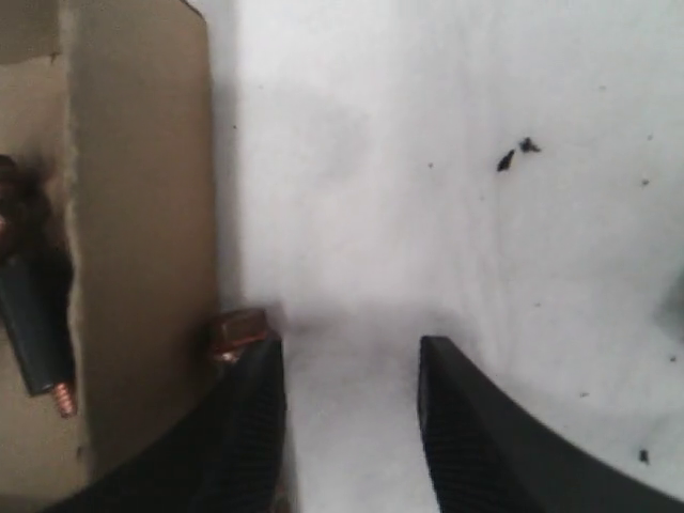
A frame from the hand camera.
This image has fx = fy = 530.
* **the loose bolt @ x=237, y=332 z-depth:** 13.0 centimetres
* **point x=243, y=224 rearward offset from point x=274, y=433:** 3.9 centimetres
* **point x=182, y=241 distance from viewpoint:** 12.3 centimetres
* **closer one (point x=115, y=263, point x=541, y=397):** Point x=115, y=263
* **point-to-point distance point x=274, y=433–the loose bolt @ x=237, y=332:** 3.1 centimetres
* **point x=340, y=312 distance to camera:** 13.7 centimetres
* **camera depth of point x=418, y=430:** 13.2 centimetres
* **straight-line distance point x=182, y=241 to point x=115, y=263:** 2.4 centimetres
